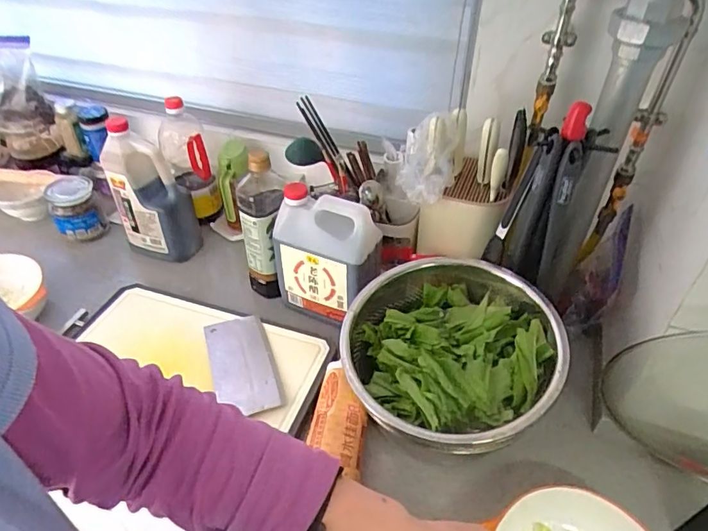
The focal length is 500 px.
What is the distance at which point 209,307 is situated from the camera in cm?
87.2

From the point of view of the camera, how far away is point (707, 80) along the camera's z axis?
0.67m

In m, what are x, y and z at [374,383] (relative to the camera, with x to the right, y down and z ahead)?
(0.026, 0.152, 0.653)

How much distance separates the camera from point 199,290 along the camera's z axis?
99.8 cm

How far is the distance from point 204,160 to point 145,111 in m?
0.19

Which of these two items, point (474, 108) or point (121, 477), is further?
point (474, 108)

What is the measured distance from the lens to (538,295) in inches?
25.20

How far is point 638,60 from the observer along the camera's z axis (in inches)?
23.26

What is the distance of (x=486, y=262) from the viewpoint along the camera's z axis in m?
0.72

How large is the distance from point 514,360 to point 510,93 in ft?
1.44

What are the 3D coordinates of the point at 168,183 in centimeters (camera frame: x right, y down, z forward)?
(-33.1, -14.7, 90.2)

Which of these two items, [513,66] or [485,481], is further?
[513,66]

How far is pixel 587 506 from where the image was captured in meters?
0.58

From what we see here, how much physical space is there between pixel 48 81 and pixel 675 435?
4.133 ft

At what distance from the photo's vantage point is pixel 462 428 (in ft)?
1.86

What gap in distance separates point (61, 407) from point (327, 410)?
449 millimetres

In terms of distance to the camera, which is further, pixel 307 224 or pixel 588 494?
pixel 307 224

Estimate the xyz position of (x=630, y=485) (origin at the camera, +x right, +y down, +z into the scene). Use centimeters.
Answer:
(36.6, 29.1, 66.7)

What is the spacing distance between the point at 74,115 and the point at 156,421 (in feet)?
2.96

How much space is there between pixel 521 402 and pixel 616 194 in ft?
1.27

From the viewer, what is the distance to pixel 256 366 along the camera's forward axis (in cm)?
76.5

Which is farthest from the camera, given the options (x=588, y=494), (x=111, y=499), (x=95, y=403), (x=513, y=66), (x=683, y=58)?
(x=513, y=66)

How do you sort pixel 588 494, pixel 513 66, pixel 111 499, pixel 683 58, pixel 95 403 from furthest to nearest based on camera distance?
pixel 513 66, pixel 683 58, pixel 588 494, pixel 111 499, pixel 95 403
